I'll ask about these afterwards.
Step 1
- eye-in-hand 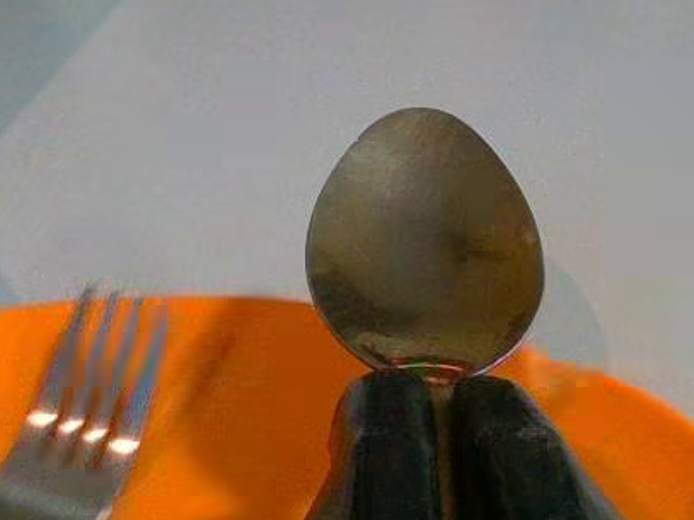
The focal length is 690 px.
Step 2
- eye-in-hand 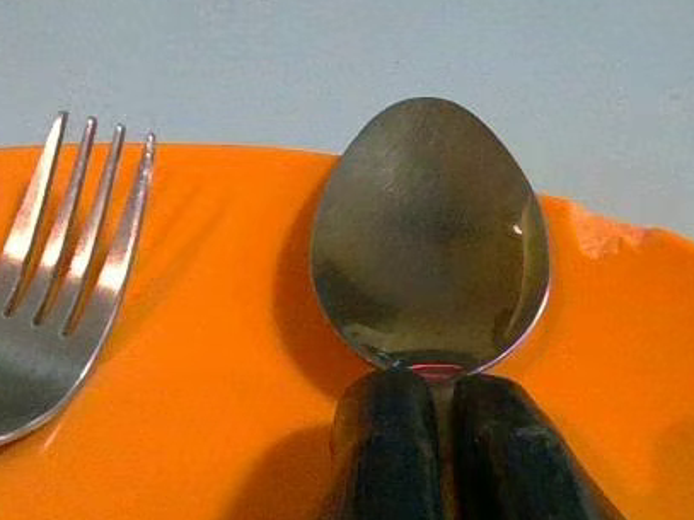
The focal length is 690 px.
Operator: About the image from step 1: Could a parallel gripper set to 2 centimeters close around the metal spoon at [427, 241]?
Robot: no
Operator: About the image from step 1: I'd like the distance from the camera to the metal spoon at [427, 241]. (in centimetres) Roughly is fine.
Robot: 12
